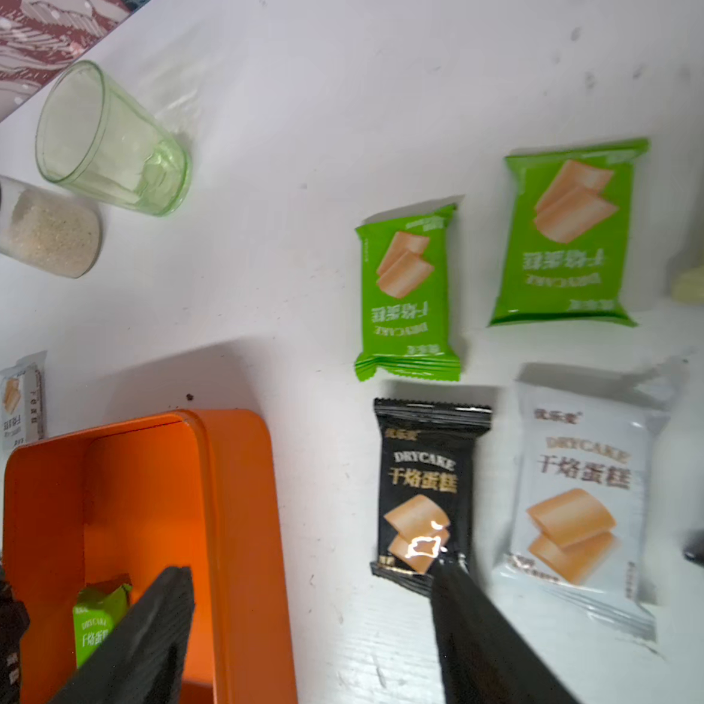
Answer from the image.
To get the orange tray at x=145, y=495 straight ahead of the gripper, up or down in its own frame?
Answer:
down
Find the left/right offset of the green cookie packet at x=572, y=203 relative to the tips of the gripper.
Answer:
111 mm to the right
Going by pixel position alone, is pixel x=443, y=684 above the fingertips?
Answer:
no
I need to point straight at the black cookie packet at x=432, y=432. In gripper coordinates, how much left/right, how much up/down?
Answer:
57 mm to the right / 25 mm down
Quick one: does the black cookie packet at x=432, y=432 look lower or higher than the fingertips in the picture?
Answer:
higher
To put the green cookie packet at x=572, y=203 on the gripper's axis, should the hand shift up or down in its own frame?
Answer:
up
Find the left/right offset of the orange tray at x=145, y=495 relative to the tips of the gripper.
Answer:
117 mm to the left
